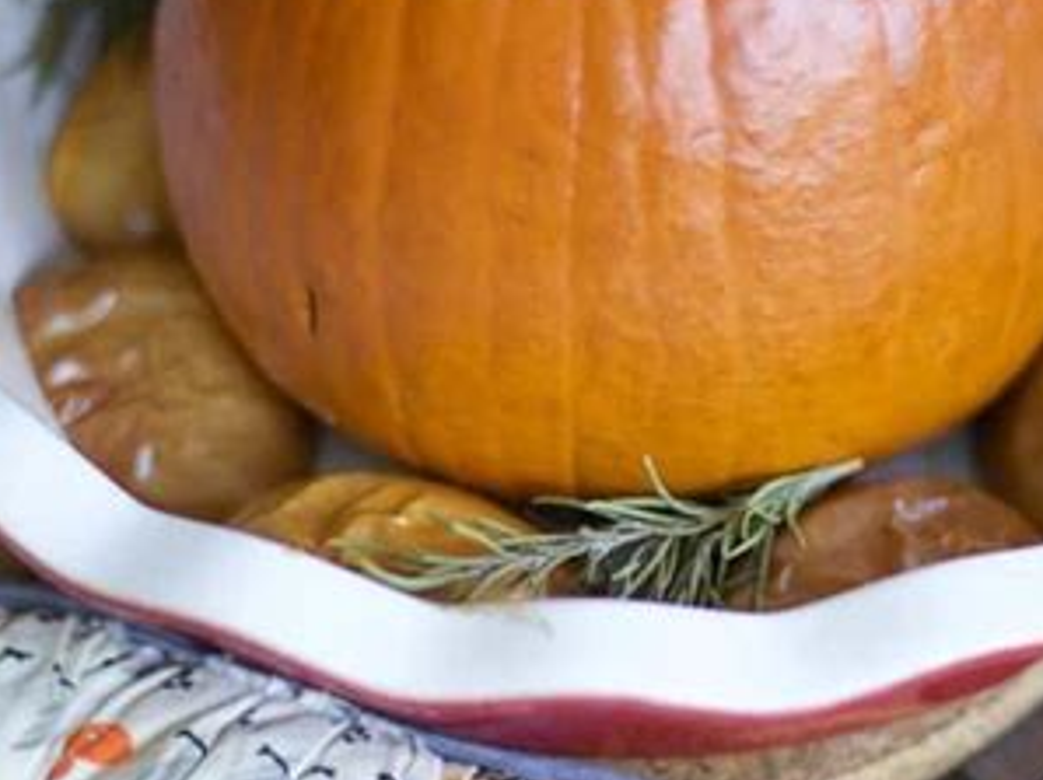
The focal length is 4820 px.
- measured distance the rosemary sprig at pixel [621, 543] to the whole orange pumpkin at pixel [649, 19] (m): 0.093
